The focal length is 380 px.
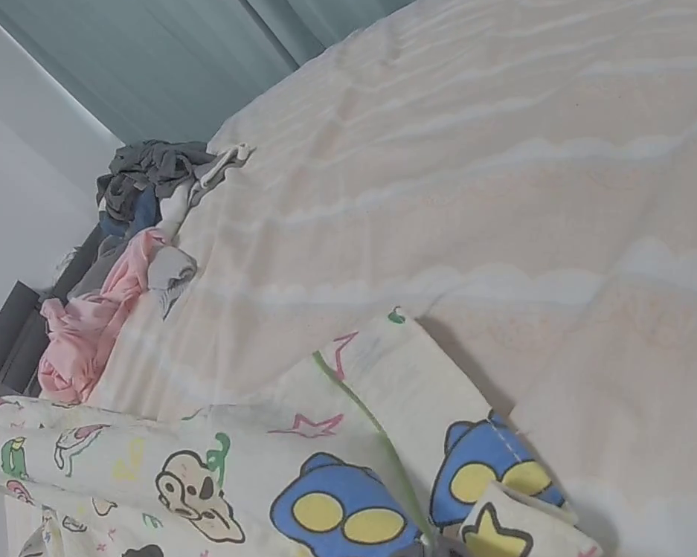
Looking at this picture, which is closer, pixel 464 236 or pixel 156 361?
pixel 464 236

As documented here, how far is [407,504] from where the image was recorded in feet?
0.324

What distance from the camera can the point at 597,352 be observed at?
9.7cm

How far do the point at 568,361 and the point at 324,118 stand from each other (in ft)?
1.518

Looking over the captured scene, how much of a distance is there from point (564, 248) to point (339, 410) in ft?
0.345

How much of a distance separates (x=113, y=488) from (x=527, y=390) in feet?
0.634

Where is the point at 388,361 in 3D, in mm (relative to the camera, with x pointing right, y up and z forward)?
(14, -30, 137)

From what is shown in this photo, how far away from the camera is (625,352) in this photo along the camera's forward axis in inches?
3.57

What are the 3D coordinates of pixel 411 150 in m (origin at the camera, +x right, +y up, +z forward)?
(0.042, 0.091, 0.268)

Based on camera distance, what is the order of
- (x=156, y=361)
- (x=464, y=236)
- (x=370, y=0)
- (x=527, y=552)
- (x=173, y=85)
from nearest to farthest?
1. (x=527, y=552)
2. (x=464, y=236)
3. (x=156, y=361)
4. (x=370, y=0)
5. (x=173, y=85)

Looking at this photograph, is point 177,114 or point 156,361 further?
point 177,114

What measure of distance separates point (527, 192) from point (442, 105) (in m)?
0.160

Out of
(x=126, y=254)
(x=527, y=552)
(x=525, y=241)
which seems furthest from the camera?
(x=126, y=254)

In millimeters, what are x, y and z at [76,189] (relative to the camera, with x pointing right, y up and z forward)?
(-1756, 617, 2285)

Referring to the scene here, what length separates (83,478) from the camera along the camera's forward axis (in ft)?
0.557

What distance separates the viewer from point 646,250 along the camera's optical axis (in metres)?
0.105

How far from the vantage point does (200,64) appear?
5.529 feet

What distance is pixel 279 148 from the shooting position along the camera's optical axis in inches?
21.62

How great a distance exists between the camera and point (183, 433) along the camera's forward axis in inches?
6.30

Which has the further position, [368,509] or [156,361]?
[156,361]

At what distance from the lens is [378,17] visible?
1.226m

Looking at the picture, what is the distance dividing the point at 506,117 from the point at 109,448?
0.936ft

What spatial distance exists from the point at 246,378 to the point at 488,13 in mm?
489
